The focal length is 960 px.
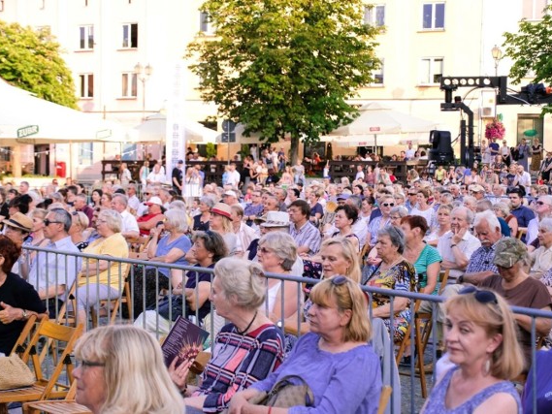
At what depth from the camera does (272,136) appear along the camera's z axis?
4003cm

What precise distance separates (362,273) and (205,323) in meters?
2.51

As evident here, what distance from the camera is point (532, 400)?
4973 mm

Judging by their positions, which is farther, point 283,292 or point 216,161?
point 216,161

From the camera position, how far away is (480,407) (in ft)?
13.6

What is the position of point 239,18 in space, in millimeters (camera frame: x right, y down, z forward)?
(-1541, -7871, 40046)

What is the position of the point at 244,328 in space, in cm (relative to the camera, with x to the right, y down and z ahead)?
(-18, 71, 558)

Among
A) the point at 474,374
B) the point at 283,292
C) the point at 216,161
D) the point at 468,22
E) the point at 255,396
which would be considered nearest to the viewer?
the point at 474,374

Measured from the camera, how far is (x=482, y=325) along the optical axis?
423 centimetres

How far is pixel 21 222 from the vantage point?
928 centimetres

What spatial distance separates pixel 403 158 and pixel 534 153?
17.2 feet

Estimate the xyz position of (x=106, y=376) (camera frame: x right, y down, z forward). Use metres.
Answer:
(-0.69, 0.69, 3.90)

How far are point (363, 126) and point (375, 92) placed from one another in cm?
1300

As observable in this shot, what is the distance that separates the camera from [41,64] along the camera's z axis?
46600 mm

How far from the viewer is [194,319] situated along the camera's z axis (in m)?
7.37

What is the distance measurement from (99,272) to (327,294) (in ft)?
11.7

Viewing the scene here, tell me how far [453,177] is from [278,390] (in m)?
22.2

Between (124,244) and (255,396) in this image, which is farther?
(124,244)

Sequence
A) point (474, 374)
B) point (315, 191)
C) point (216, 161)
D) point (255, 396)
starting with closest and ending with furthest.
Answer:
point (474, 374), point (255, 396), point (315, 191), point (216, 161)

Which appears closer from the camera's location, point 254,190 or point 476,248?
point 476,248

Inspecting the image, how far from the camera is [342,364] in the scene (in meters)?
4.91

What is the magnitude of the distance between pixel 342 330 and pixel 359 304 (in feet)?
0.55

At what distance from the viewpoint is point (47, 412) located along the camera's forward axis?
6.33 m
